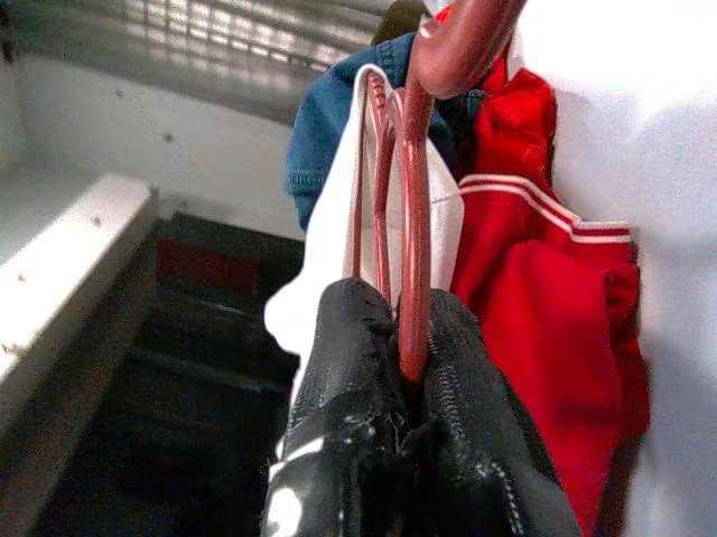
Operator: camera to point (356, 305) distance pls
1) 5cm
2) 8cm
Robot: 2)
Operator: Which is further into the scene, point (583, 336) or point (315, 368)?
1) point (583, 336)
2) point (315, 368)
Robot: 1)
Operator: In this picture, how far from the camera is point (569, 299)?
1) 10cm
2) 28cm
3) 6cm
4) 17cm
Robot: 4)
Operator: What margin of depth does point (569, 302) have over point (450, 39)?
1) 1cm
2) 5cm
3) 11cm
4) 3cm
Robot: 3)
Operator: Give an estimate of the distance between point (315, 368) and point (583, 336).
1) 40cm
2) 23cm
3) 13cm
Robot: 3)
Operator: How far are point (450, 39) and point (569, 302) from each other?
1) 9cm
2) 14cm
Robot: 2)
